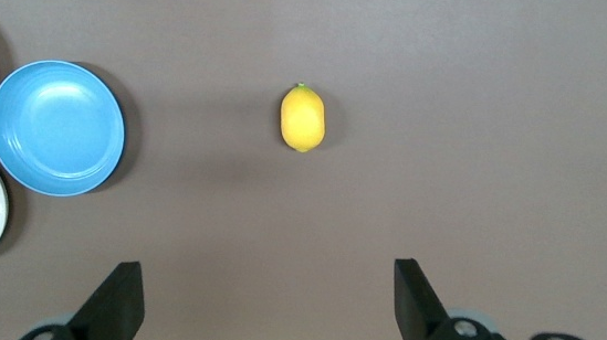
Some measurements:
the lemon offset from the jaw tips along pointing direction (centimetres) = 39
TCP correction for the lemon (centimetres; use signs: + is right and down) = [2, -2]
